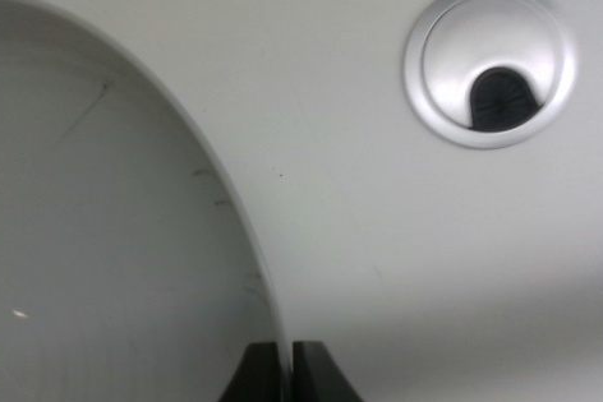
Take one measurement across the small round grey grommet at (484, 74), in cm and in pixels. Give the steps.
Real size: about 6.0 cm
Opposite edges: (404, 74), (575, 74)
Apparent size = 575 - 404 = 171 px
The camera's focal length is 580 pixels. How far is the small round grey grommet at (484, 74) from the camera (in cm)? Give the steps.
Depth = focal length * real size / apparent size = 580 * 6.0 / 171 = 20.4 cm
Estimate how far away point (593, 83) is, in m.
0.21
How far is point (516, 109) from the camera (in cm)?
20.8
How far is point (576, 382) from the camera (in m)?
0.20
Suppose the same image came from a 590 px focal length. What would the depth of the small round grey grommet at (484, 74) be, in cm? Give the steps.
Depth = focal length * real size / apparent size = 590 * 6.0 / 171 = 20.7 cm
